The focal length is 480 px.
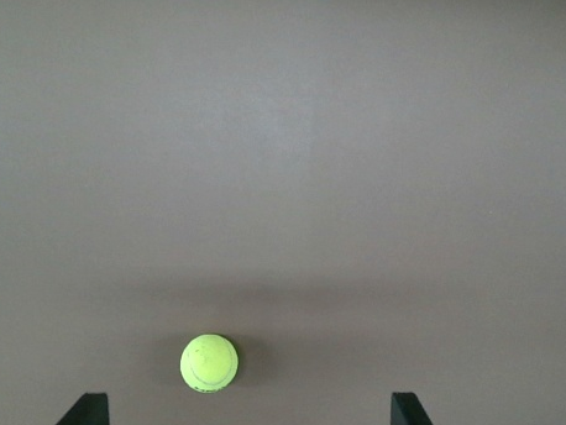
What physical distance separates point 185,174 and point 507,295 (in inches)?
16.50

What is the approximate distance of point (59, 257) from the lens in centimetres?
57.8

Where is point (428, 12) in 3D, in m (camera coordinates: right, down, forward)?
(0.171, -0.235, 0.566)

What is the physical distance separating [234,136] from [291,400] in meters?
0.33

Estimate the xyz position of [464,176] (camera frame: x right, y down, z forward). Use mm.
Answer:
(218, -44, 578)

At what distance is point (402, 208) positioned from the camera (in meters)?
0.58

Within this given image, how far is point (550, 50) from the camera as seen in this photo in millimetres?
570

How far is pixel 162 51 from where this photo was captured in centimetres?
56.6

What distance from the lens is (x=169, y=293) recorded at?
0.58m

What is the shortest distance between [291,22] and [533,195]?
358 mm

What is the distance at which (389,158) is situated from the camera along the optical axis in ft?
1.89

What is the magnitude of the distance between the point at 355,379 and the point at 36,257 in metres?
0.42

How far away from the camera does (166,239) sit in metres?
0.58

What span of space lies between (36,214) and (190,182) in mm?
192

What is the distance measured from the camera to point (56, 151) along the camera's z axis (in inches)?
22.48

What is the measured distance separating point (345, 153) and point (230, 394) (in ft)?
1.08

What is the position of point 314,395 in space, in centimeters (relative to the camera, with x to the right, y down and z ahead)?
(3.9, 22.8, 59.0)

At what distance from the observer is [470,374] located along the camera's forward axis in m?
0.59
